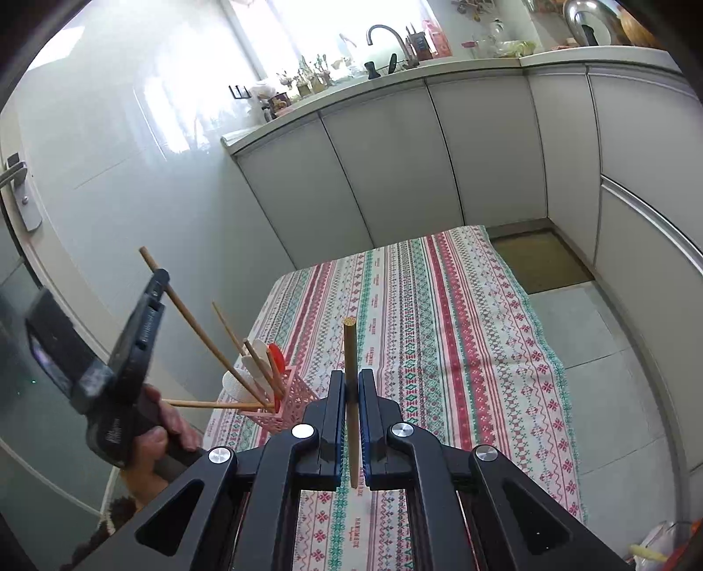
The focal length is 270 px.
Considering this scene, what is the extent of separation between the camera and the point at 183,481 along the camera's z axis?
0.175 feet

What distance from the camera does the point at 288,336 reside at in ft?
1.914

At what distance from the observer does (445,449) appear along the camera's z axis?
0.075 meters

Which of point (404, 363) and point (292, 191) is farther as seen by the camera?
point (292, 191)

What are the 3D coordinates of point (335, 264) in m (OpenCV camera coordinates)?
(-0.048, -0.121, 0.738)

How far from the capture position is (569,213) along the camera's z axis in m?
0.725

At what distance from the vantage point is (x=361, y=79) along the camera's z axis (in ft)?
3.569

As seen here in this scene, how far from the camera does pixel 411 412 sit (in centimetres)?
35.0

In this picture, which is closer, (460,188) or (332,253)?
(460,188)

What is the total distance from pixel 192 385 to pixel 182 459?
584mm

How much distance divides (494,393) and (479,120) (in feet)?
3.085

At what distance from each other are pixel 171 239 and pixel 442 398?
78.5 centimetres

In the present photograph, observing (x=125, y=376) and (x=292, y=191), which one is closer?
(x=125, y=376)

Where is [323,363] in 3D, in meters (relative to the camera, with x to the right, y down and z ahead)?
(-0.055, 0.100, 0.488)

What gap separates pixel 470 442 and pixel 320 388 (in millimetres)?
253

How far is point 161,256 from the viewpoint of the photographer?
1.970 feet

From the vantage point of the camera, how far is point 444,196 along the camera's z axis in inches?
38.23
